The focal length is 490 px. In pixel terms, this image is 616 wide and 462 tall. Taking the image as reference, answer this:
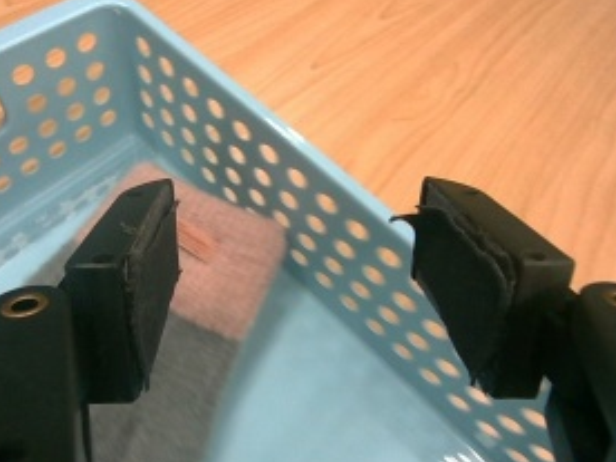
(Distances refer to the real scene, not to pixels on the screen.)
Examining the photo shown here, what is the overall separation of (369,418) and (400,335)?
0.141 ft

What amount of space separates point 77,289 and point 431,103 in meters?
0.287

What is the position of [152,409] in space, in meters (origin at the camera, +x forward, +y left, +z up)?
(0.194, 0.064, -0.073)

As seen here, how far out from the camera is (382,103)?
310 mm

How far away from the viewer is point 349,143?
29.1 cm

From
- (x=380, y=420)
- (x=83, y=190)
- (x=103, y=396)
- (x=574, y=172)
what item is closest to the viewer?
(x=103, y=396)

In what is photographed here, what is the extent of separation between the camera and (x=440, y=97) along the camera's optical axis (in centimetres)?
32.3

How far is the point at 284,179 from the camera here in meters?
0.191

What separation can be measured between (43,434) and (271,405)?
171 mm

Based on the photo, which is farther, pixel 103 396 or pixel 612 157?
pixel 612 157

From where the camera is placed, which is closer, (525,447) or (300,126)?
(525,447)

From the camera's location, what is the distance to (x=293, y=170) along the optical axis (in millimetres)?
183

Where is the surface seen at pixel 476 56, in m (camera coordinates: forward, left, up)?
(0.349, -0.117, 0.122)

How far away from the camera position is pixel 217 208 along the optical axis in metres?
0.215

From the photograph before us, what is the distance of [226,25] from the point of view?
32.0cm

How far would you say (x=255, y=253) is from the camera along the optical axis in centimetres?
20.8

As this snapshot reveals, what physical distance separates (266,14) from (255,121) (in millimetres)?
186

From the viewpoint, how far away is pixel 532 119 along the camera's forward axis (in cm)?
32.9

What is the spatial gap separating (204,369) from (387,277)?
0.275 ft

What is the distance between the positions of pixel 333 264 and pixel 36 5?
10.43 inches

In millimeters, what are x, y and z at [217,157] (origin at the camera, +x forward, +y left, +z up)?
(216, 41, 33)

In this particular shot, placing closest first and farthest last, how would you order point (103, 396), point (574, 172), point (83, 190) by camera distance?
point (103, 396) → point (83, 190) → point (574, 172)

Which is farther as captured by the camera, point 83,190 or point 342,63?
point 342,63
